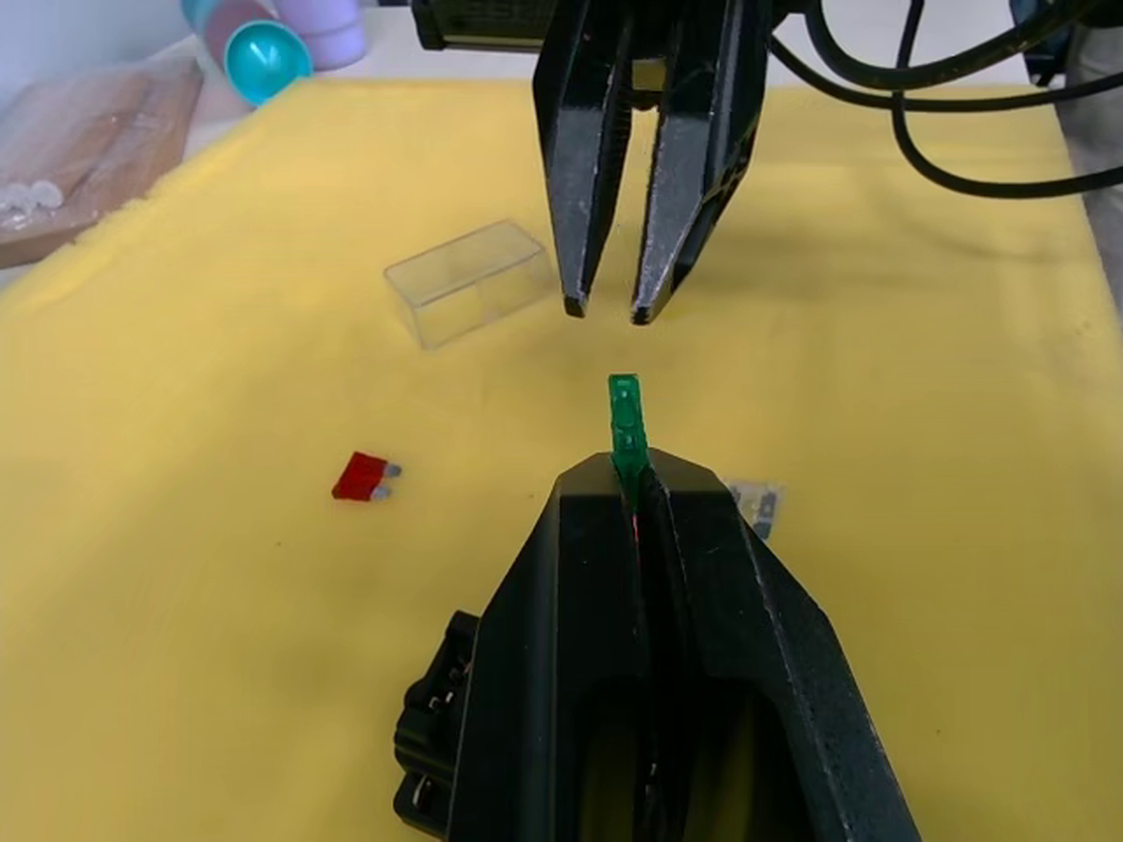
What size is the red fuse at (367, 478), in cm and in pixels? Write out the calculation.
Real span: about 1.7 cm
Edges: (355, 500), (378, 459)
Span in pixels = sqrt((378 - 355)^2 + (500 - 459)^2) = 47 px
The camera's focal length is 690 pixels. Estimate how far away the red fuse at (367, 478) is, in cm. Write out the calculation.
Distance = focal length * real span / span in pixels = 690 * 1.7 / 47 = 25.0 cm
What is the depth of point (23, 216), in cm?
42.0
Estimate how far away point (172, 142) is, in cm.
50.4
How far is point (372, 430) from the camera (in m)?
0.25
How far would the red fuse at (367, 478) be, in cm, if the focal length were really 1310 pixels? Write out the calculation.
Distance = focal length * real span / span in pixels = 1310 * 1.7 / 47 = 47.4 cm
